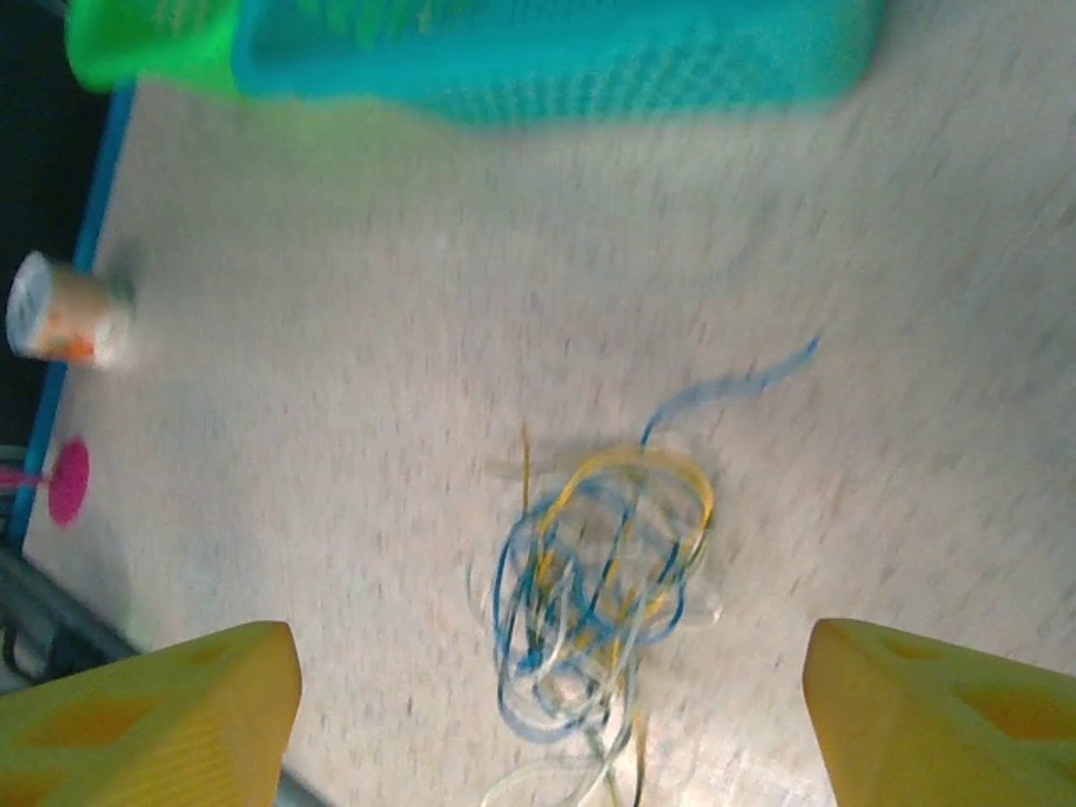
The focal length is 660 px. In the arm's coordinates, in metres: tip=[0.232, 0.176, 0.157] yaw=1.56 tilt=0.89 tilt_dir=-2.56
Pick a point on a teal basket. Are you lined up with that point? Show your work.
Teal basket: at (506, 63)
Where the gripper would land if lowered vertically: (808, 608)
Gap right in the image: about -0.038 m
Gap up in the image: about 0.146 m
Image right, in the arm's axes = (cos(yaw), sin(yaw)) = (cos(1.56), sin(1.56)) = (0.011, 1.000)
Image up, in the arm's axes = (-sin(yaw), cos(yaw)) = (-1.000, 0.011)
Move = gap right * image right + gap up * image up = -0.038 * (0.011, 1.000) + 0.146 * (-1.000, 0.011) = (-0.146, -0.036) m
Goal = tip + move = (0.232, 0.176) + (-0.146, -0.036) = (0.086, 0.140) m
Distance to move = sqrt((-0.146)^2 + (-0.036)^2) = 0.150 m
Lined up (within 0.02 m)? 0.150 >= 0.02, so no
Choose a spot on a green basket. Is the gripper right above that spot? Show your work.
Green basket: at (199, 49)
Where the gripper would land if lowered vertically: (808, 608)
Gap right in the image: about -0.233 m
Gap up in the image: about 0.261 m
Image right, in the arm's axes = (cos(yaw), sin(yaw)) = (cos(1.56), sin(1.56)) = (0.011, 1.000)
Image up, in the arm's axes = (-sin(yaw), cos(yaw)) = (-1.000, 0.011)
Move = gap right * image right + gap up * image up = -0.233 * (0.011, 1.000) + 0.261 * (-1.000, 0.011) = (-0.264, -0.230) m
Goal = tip + move = (0.232, 0.176) + (-0.264, -0.230) = (-0.032, -0.054) m
Distance to move = sqrt((-0.264)^2 + (-0.230)^2) = 0.350 m
Lined up (within 0.02 m)? 0.350 >= 0.02, so no
